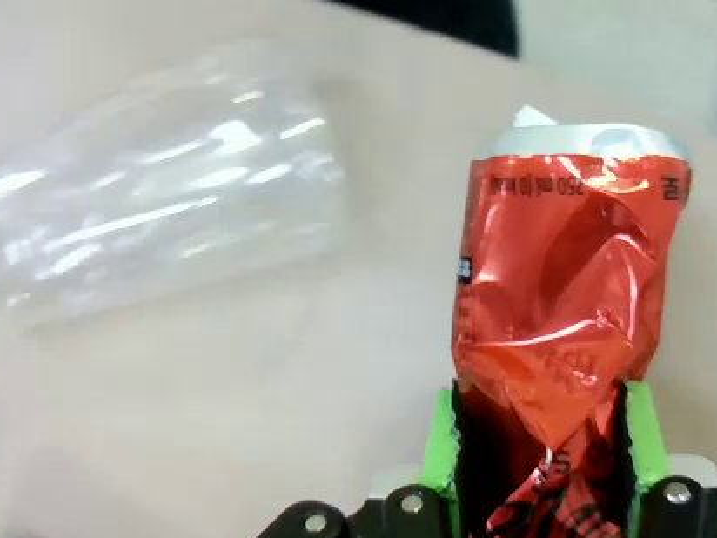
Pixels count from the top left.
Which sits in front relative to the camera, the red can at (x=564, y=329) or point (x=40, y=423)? The red can at (x=564, y=329).
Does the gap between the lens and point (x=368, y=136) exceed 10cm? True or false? True.
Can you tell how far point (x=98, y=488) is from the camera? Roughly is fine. Around 28cm.
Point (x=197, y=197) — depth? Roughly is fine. Around 27cm.
